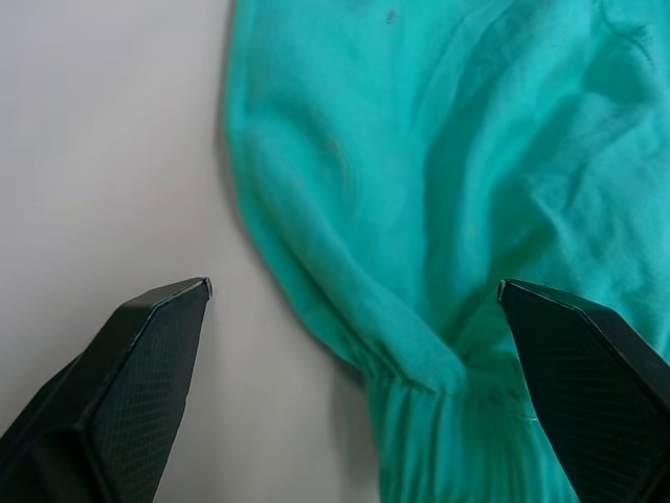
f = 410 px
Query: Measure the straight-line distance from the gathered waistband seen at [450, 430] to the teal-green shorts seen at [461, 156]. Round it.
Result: Roughly 3 in.
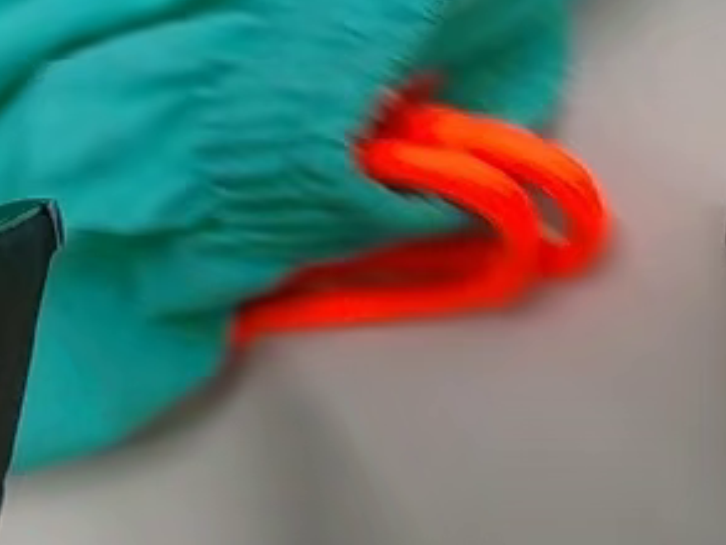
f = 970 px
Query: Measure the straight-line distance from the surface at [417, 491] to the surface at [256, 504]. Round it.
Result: Roughly 1 in.
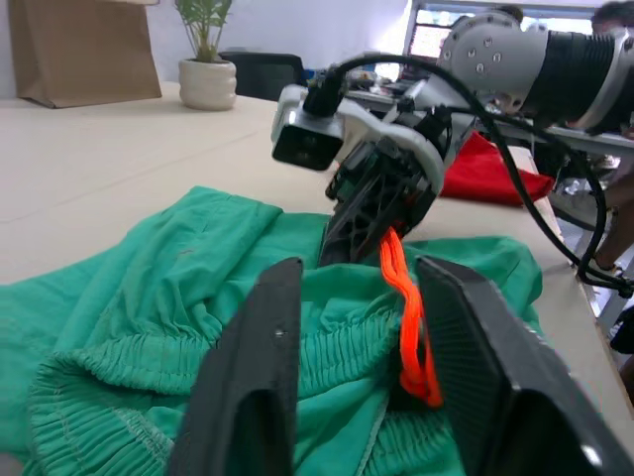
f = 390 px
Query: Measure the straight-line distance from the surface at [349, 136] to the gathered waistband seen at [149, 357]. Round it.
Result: Roughly 7 in.
